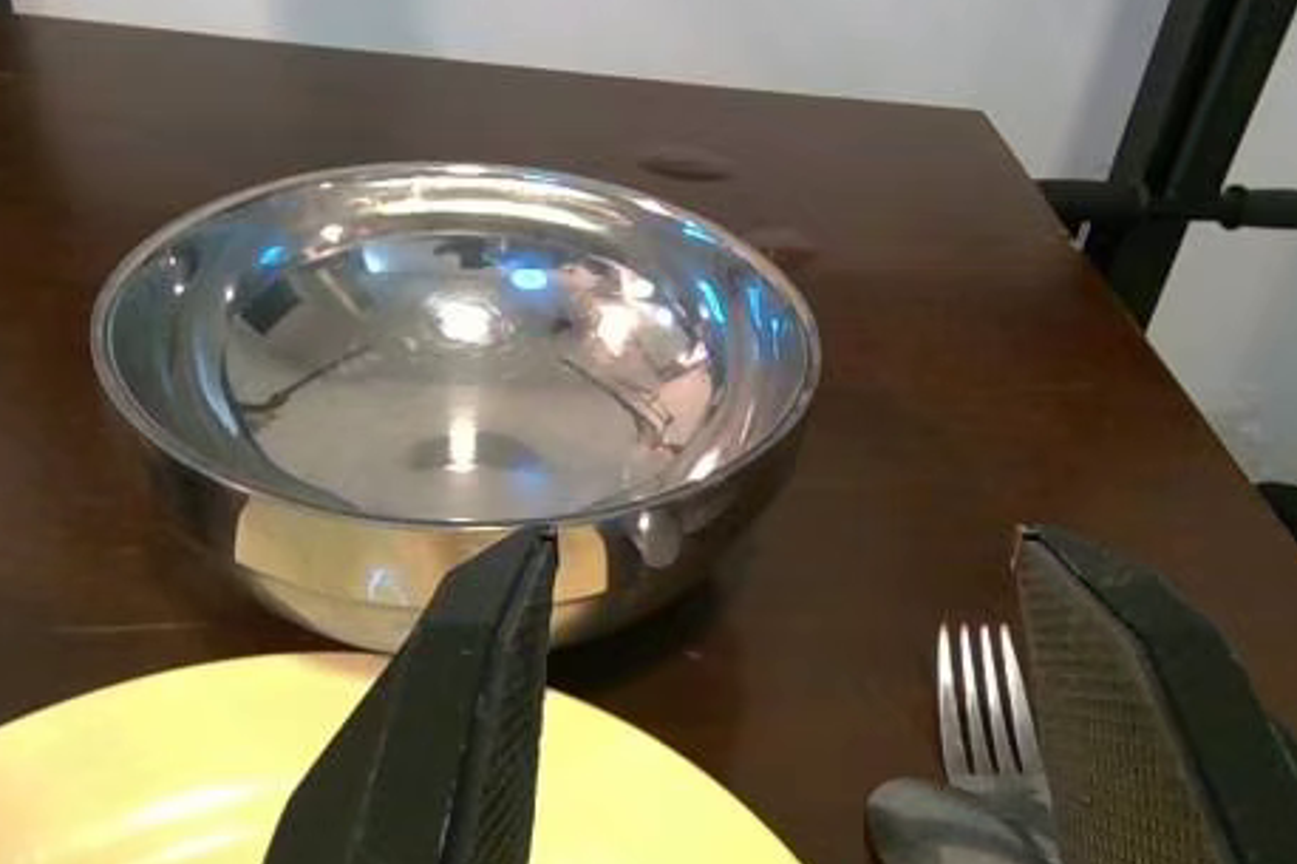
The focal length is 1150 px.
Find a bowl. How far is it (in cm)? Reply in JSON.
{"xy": [380, 369], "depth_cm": 29.4}
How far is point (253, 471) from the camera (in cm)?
24.9
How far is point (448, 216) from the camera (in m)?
0.314
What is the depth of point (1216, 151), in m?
0.796
